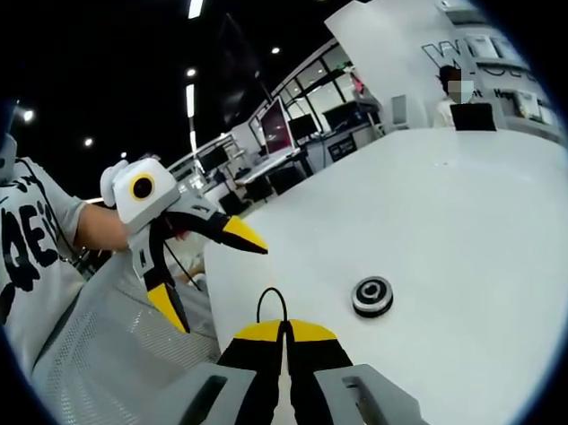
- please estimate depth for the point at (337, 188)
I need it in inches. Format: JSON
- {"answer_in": 19.0}
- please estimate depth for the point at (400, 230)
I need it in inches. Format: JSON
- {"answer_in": 9.3}
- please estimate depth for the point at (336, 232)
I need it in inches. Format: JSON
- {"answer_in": 12.3}
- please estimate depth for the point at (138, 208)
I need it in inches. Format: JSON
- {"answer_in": 6.3}
